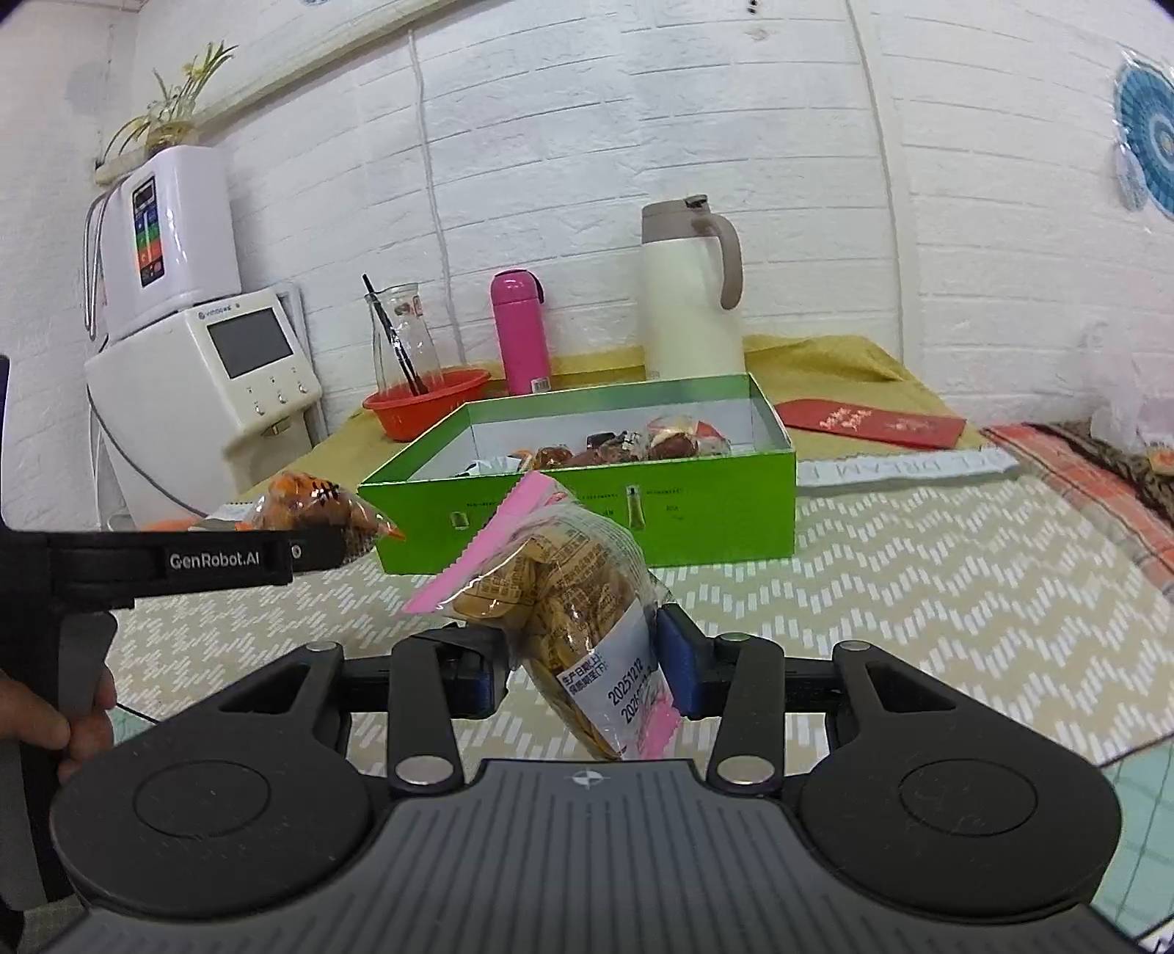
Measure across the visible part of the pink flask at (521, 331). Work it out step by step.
Actual size ~ 6.2 cm
Edge pixels: (498, 334), (543, 329)
Size in pixels = sqrt((543 - 498)**2 + (334 - 329)**2) = 45 px
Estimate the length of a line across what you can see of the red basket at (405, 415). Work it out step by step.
Actual size ~ 15.9 cm
Edge pixels: (380, 422), (489, 380)
Size in pixels = sqrt((489 - 380)**2 + (422 - 380)**2) = 117 px
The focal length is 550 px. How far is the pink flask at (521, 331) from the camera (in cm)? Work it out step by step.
Depth = focal length * actual size / size in pixels = 550 * 6.2 / 45 = 75.8 cm
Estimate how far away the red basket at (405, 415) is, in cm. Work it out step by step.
Depth = focal length * actual size / size in pixels = 550 * 15.9 / 117 = 74.7 cm
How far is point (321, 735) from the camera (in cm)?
6.3
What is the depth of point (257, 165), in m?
0.751
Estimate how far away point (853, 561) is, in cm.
29.9
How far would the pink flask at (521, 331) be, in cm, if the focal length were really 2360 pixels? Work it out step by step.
Depth = focal length * actual size / size in pixels = 2360 * 6.2 / 45 = 325.2 cm
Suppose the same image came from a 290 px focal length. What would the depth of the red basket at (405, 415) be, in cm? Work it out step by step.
Depth = focal length * actual size / size in pixels = 290 * 15.9 / 117 = 39.4 cm
